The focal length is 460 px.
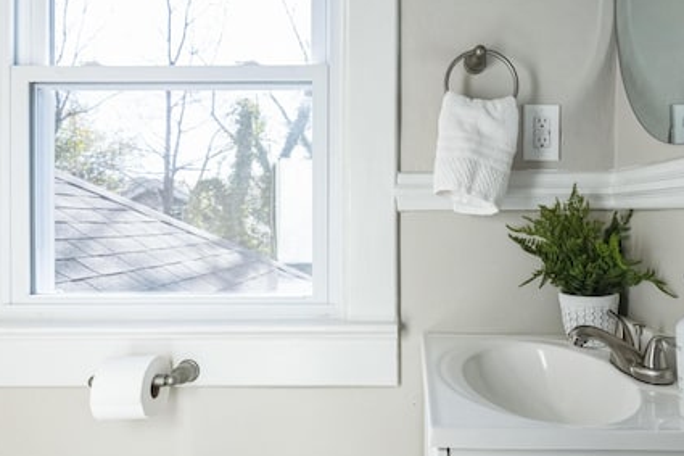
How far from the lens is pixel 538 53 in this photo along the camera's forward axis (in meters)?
0.94

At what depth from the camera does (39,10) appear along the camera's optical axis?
3.83 ft

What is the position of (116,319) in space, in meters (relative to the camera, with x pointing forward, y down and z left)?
(1.13, 0.20, 0.50)

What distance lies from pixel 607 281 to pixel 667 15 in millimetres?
486

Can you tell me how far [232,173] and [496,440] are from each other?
827mm

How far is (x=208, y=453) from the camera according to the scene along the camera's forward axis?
109 cm

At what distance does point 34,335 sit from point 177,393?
330mm

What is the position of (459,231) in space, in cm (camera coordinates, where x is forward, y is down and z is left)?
(99, 1, -26)

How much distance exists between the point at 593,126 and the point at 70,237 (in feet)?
4.08

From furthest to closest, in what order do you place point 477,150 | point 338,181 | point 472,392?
point 338,181 → point 477,150 → point 472,392

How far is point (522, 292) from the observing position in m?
0.98

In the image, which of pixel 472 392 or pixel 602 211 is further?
pixel 602 211

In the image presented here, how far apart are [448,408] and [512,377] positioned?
0.29m

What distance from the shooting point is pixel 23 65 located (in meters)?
1.16

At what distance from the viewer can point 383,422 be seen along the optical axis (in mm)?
1032

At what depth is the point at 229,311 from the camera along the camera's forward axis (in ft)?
3.68

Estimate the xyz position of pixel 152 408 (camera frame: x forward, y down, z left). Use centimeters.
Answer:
(101, 36, 37)

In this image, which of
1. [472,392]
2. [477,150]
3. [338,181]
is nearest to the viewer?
[472,392]

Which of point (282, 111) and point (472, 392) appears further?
point (282, 111)

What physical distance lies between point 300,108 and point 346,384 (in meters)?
0.64

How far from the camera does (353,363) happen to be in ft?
3.36

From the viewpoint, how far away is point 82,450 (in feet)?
3.70
